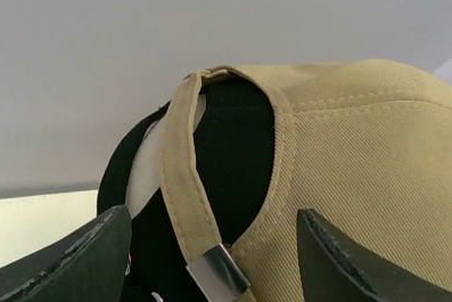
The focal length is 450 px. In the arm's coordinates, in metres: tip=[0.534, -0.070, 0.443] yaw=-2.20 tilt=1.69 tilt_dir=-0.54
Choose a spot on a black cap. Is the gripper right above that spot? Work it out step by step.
Black cap: pixel (233, 140)
Where the gripper would land: (186, 241)
Error right in the picture ≈ 0.001 m
Error up in the picture ≈ 0.031 m
Picture right, in the arm's axes = (cos(yaw), sin(yaw)) = (cos(-2.20), sin(-2.20)) = (-0.589, -0.808)
Picture up, in the arm's axes = (-sin(yaw), cos(yaw)) = (0.808, -0.589)
Move = error right × picture right + error up × picture up = 0.001 × (-0.589, -0.808) + 0.031 × (0.808, -0.589) = (0.024, -0.019) m
Target = tip + move = (0.534, -0.070) + (0.024, -0.019) = (0.558, -0.089) m
Length of the move = √(0.024² + (-0.019)²) = 0.031 m
Lined up (within 0.02 m)? 0.031 ≥ 0.02, so no
